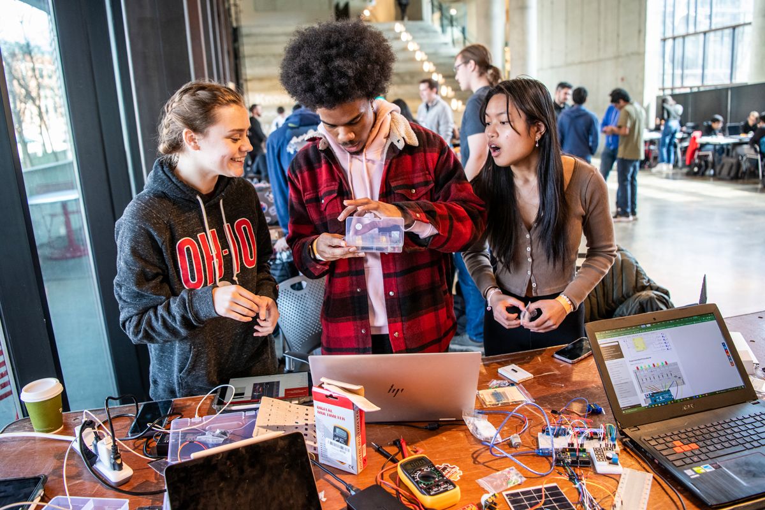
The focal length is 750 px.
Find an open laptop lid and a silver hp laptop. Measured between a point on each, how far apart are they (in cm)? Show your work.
Open laptop lid: pixel (668, 364), depth ≈ 151.8 cm
Silver hp laptop: pixel (408, 382), depth ≈ 148.4 cm
Gap in the image plane ≈ 52.9 cm
Depth gap = 151.8 - 148.4 = 3.4 cm
Straight-line distance = √(gap in the image plane² + depth gap²) = √(52.9² + 3.4²) = 53.0 cm
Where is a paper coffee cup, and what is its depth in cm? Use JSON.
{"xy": [44, 405], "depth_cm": 156.0}
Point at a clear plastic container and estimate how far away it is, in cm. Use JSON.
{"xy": [208, 433], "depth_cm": 149.2}
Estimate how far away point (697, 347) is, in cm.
154.2
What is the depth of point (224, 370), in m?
1.812
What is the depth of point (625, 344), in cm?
150.7
